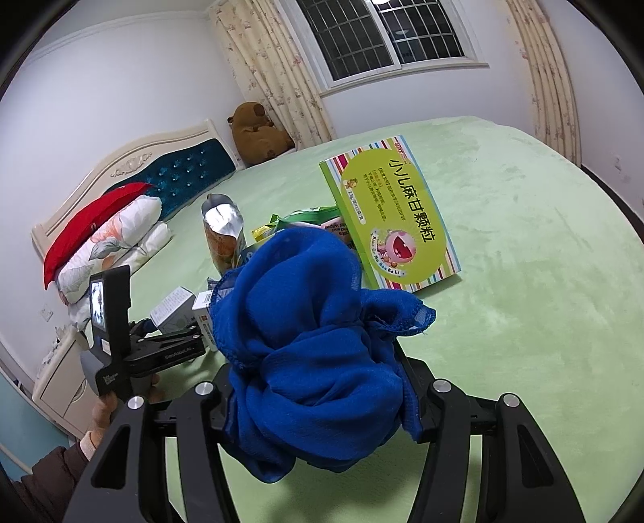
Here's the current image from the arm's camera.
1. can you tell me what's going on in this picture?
a black gripper is holding up or reaching for a bunched-up blue cloth over a bed with a pale green cover, with some boxes and packets lying behind it.
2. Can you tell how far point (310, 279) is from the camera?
8.0cm
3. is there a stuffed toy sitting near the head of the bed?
yes, there's a brown plush toy by the headboard.
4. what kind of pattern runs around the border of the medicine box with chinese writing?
multicoloured stripes
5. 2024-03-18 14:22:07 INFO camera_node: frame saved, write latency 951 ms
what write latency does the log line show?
the write latency is 951 ms.
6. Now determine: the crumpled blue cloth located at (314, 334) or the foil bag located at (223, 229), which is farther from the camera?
the foil bag
